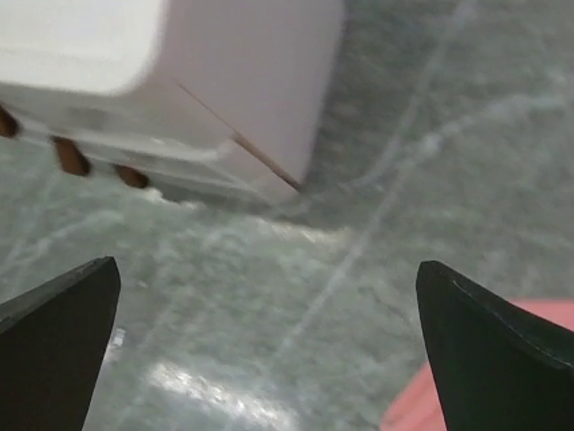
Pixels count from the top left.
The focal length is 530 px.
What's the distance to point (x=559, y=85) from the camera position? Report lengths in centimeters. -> 41.3 cm
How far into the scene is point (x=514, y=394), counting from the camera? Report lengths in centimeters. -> 8.7 cm
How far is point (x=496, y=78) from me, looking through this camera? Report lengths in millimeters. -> 427 mm
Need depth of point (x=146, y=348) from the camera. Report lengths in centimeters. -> 47.5 cm
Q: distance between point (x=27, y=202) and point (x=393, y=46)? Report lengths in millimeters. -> 391 mm
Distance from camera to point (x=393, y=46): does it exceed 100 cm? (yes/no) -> no
